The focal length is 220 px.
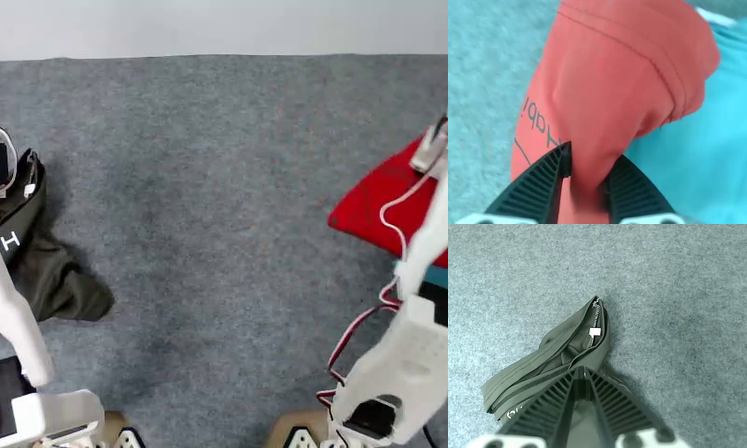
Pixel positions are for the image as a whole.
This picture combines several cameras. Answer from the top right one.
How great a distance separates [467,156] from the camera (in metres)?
0.26

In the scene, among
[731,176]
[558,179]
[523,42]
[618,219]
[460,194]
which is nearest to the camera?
[618,219]

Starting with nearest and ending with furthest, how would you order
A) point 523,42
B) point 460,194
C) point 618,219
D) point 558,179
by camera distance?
point 618,219 → point 558,179 → point 523,42 → point 460,194

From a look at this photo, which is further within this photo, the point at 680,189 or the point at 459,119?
the point at 459,119

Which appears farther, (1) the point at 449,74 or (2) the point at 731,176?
(1) the point at 449,74

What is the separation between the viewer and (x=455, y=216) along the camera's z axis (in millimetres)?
275

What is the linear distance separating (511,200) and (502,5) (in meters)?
0.22

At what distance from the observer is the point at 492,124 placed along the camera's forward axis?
0.838ft

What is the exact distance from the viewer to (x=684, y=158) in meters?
0.21

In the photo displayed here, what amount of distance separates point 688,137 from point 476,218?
0.19 metres

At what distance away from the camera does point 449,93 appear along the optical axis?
10.07 inches

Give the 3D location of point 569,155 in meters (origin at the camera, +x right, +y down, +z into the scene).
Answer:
(-0.015, 0.024, 0.123)

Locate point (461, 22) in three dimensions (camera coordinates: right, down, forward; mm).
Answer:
(-146, -96, 245)

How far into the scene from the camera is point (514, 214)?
7.9cm

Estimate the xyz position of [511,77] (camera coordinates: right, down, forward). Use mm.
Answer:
(-93, -37, 247)

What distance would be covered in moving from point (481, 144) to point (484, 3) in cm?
15.3

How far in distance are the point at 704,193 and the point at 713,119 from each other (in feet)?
0.22

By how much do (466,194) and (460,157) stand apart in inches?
1.79

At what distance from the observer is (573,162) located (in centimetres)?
12.7

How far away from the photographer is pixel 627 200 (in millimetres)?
89

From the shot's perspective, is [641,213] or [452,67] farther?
[452,67]

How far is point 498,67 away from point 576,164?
173 mm

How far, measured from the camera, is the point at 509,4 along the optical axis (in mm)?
237
